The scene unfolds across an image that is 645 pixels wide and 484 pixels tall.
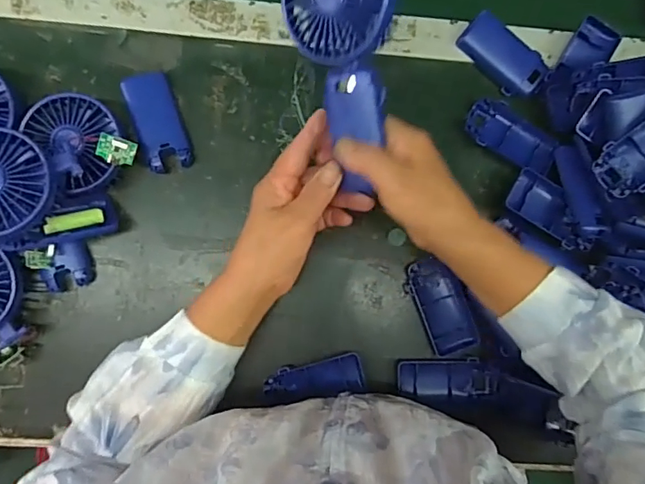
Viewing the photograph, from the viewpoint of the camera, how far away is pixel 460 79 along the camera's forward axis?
51.0cm

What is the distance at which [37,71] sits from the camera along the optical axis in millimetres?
487

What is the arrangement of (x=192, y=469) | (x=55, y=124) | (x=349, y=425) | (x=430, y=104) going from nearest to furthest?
(x=192, y=469)
(x=349, y=425)
(x=55, y=124)
(x=430, y=104)

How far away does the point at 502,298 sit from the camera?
1.246 ft

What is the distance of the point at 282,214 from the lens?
0.380 m

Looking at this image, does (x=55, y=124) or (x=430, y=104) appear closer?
(x=55, y=124)

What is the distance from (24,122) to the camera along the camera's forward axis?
0.444 meters

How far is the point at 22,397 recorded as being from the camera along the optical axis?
1.579 ft

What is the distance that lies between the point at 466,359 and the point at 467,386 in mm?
29

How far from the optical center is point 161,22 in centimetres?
48.9

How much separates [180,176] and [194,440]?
0.249m

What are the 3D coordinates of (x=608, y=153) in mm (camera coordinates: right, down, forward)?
(253, -79, 438)

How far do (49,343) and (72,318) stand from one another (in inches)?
1.24

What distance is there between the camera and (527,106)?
488 millimetres

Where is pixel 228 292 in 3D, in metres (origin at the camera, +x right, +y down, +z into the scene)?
(-0.071, 0.038, 0.383)

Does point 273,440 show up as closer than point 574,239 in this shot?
Yes

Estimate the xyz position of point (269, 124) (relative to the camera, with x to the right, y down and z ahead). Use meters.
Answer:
(-0.052, -0.116, 0.496)

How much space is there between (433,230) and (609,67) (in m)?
0.238

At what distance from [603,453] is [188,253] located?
377mm

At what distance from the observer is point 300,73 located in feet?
1.626

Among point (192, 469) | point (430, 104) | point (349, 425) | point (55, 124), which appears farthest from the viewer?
point (430, 104)

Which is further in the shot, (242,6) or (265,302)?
(242,6)

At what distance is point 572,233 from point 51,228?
0.477 meters
